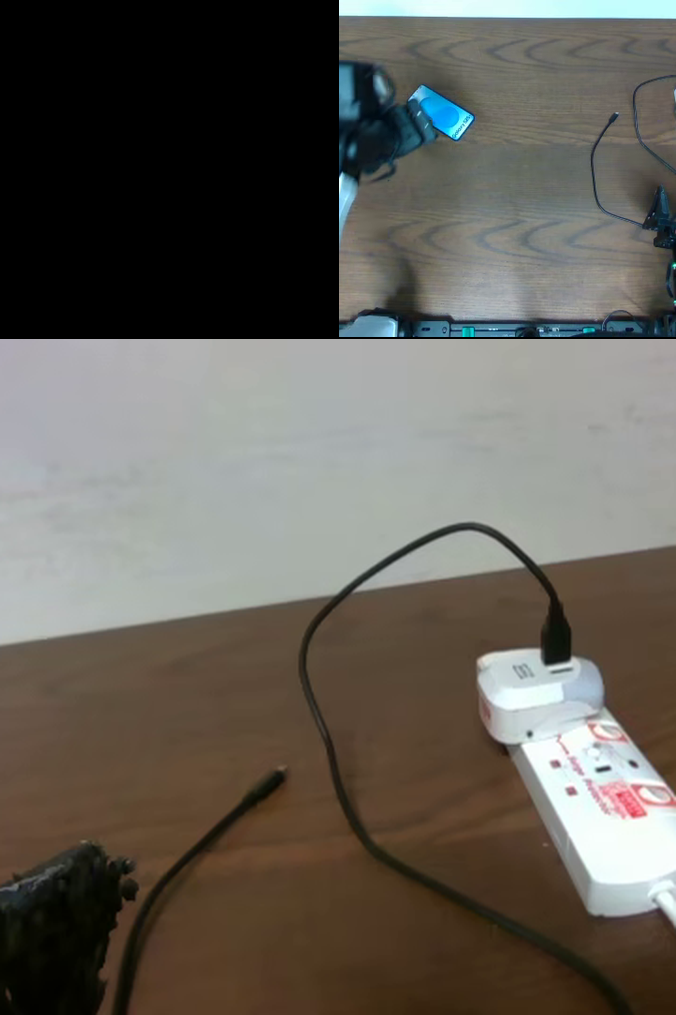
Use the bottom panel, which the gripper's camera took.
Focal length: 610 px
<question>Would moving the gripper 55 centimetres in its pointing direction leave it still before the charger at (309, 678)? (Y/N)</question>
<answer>N</answer>
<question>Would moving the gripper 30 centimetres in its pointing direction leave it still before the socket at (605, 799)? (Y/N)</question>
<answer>N</answer>
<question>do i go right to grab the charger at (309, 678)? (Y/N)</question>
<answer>N</answer>
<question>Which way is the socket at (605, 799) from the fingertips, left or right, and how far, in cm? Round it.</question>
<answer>10 centimetres to the right</answer>
